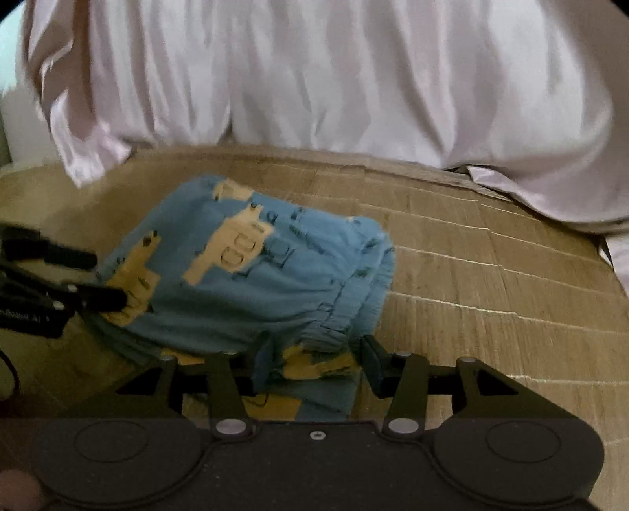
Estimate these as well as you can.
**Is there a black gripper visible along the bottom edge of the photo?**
Yes, there is.

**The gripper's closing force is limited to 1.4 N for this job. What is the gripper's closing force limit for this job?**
The closing force limit is 1.4 N.

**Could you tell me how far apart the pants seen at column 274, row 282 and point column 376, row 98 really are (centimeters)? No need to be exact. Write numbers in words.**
thirty-three centimetres

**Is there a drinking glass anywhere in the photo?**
No, there isn't.

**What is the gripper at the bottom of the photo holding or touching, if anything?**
Blue fabric with yellow animal prints

